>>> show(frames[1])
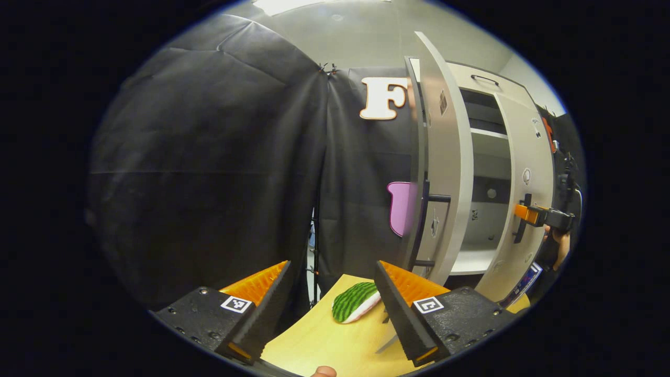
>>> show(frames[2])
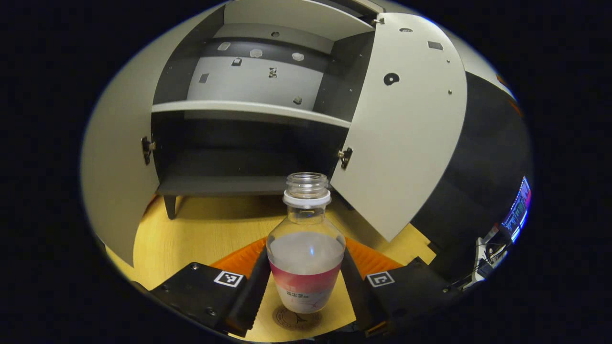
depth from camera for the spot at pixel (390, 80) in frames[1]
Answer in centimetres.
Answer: It's roughly 62.5 centimeters from the lens.
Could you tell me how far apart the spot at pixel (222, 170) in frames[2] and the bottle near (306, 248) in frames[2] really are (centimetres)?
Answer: Best guess: 31.8 centimeters.
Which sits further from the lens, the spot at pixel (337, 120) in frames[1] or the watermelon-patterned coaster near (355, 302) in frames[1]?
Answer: The spot at pixel (337, 120) in frames[1].
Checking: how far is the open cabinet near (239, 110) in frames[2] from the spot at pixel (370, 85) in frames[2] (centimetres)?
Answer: The distance is about 28.7 centimeters.
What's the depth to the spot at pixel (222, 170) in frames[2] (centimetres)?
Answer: Roughly 32.9 centimeters from the viewpoint.
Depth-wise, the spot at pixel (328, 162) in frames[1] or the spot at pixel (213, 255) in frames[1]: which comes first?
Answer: The spot at pixel (213, 255) in frames[1] is closer.
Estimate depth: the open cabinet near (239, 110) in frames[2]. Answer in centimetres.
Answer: Its depth is about 22.3 centimeters.
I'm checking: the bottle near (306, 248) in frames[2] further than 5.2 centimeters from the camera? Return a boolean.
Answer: True
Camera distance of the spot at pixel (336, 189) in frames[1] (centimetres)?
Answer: It's roughly 73.8 centimeters from the lens.
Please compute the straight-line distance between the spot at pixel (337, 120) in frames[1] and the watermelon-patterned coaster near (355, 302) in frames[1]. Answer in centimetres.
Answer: About 87.6 centimeters.
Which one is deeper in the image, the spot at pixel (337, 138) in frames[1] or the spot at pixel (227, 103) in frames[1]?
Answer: That's the spot at pixel (337, 138) in frames[1].
